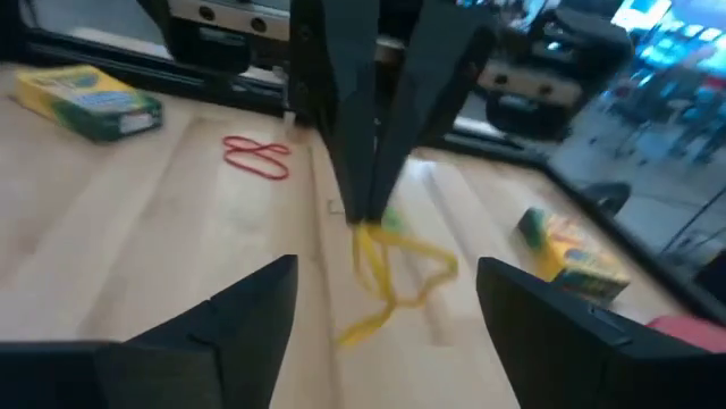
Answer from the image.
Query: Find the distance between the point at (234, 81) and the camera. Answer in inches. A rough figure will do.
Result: 19 inches.
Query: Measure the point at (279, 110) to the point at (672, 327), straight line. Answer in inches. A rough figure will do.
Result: 18 inches.
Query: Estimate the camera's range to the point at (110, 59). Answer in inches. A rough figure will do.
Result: 17 inches.
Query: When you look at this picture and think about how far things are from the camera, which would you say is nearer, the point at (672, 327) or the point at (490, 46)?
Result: The point at (490, 46).
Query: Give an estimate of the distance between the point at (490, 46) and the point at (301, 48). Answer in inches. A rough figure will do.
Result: 3 inches.
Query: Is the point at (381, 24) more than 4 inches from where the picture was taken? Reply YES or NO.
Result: YES.
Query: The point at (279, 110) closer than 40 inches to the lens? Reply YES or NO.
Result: YES.
